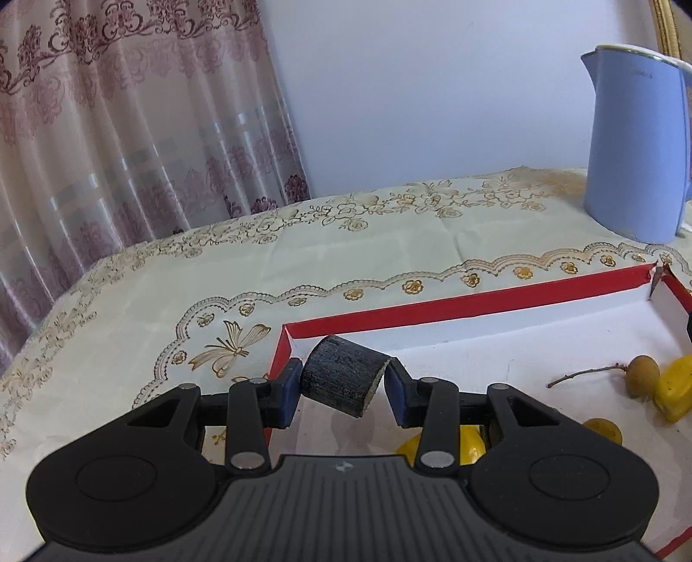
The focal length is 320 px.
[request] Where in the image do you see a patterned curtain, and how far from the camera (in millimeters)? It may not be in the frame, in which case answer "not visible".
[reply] <108, 130>, 615mm
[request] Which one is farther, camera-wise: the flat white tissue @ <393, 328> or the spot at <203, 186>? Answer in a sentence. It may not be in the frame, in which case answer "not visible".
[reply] not visible
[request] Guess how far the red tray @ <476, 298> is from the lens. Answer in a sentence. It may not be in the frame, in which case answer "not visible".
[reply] Relative to the camera, the red tray @ <476, 298> sits at a depth of 206mm.
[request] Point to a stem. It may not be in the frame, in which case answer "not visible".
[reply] <595, 372>
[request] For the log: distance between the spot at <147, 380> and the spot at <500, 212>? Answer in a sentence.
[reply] distance from the spot at <147, 380> to the spot at <500, 212> is roughly 434mm
